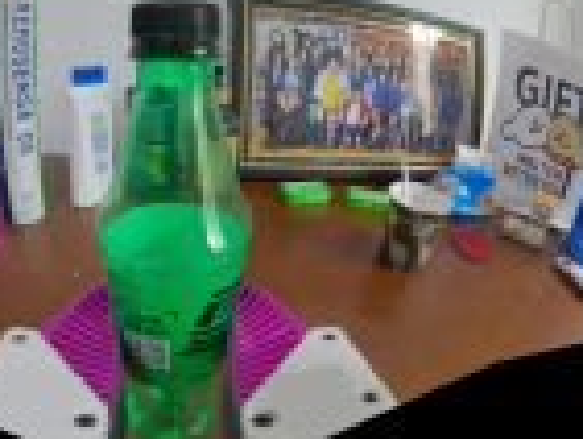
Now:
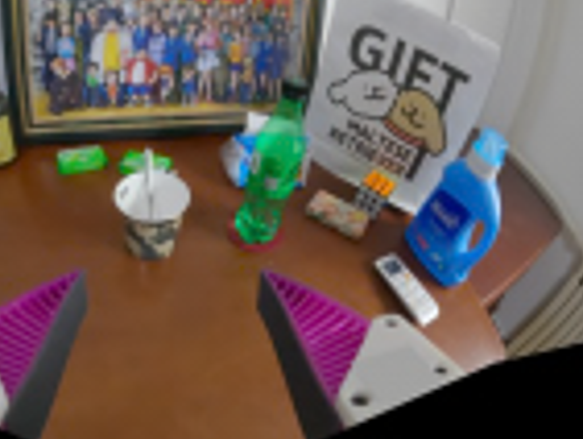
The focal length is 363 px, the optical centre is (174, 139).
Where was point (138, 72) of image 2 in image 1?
[353, 113]
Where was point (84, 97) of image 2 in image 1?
[302, 134]
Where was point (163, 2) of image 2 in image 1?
[373, 48]
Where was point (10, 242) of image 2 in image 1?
[258, 260]
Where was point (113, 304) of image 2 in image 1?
[394, 310]
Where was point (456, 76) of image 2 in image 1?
out of view
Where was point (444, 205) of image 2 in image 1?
out of view
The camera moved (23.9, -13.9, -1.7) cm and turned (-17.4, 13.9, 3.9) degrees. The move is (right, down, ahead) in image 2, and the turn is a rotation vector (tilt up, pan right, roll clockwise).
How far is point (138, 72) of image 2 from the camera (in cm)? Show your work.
Match in image 1: (353, 113)
Lens distortion: too large to triangulate
Depth by eye ~ 65.9 cm
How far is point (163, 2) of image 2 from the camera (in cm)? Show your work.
Match in image 1: (373, 48)
Lens distortion: too large to triangulate
Depth by eye ~ 62.0 cm
